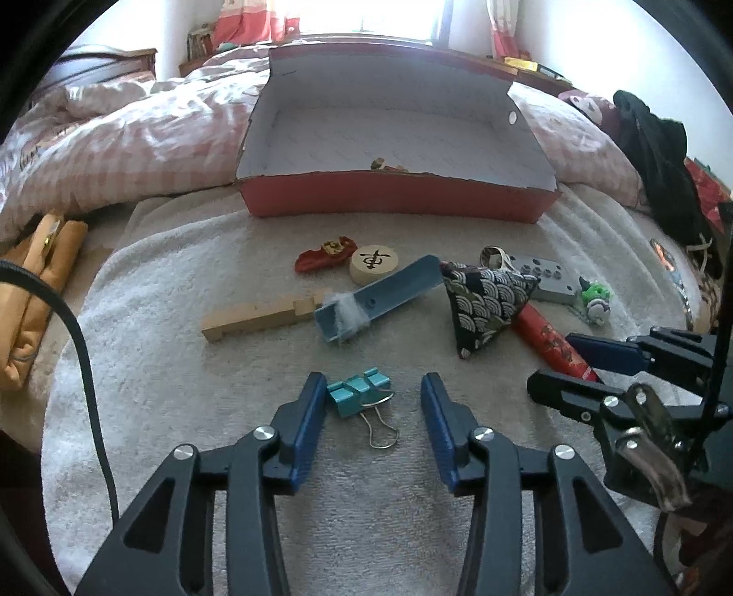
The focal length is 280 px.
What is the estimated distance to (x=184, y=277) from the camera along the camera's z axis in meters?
0.171

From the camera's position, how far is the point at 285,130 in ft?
0.827

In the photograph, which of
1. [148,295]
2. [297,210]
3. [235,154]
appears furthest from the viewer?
[235,154]

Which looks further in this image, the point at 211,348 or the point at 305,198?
the point at 305,198

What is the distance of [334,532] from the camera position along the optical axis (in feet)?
0.280

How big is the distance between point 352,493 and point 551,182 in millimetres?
290

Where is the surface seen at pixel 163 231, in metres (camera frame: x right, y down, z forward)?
(-0.198, -0.072, 0.205)

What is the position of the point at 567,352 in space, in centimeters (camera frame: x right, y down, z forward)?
(11.2, 2.6, 13.1)

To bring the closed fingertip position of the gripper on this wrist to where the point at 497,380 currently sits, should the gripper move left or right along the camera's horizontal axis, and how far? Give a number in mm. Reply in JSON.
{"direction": "right", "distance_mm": 66}

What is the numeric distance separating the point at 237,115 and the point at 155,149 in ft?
0.344

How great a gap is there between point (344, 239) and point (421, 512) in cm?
16.2

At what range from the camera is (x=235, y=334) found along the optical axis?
0.470ft

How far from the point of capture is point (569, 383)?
104 millimetres

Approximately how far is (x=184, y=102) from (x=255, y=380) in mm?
418

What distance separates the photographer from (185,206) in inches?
9.27

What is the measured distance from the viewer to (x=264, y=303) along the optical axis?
0.145 meters

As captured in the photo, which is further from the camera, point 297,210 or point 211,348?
point 297,210

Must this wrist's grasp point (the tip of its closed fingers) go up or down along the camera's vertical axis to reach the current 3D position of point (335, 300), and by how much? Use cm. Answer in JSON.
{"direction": "up", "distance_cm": 3.8}

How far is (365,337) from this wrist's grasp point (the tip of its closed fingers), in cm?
2.6

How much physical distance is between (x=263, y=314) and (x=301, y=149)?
19.4cm

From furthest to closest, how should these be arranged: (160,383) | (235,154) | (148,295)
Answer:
(235,154) → (148,295) → (160,383)

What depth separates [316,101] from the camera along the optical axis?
0.257 m

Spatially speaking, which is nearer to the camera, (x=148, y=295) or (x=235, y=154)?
(x=148, y=295)

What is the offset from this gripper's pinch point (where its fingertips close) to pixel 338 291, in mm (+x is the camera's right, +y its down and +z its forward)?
(-20, -45, 38)

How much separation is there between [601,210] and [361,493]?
427 mm

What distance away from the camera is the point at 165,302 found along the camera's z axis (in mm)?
155

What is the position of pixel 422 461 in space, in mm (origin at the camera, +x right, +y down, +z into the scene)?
(21, 67, 107)
